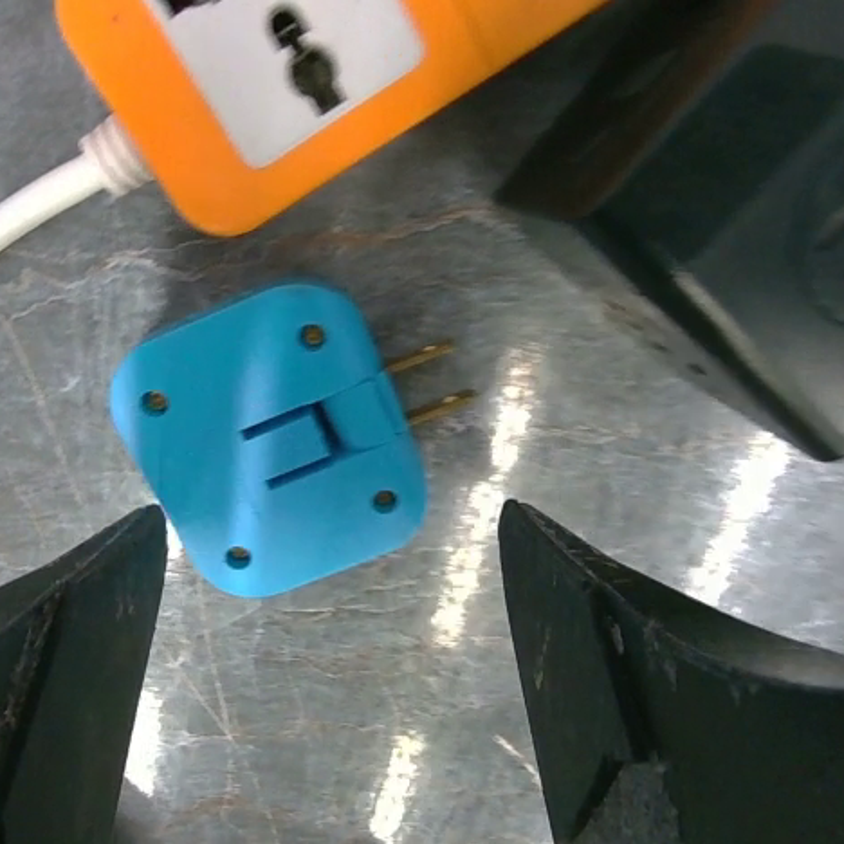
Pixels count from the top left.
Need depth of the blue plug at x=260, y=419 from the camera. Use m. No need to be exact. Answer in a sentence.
The blue plug at x=260, y=419 lies at roughly 0.15 meters from the camera.
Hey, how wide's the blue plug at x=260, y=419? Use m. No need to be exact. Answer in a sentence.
Measured across, the blue plug at x=260, y=419 comes to 0.06 meters.
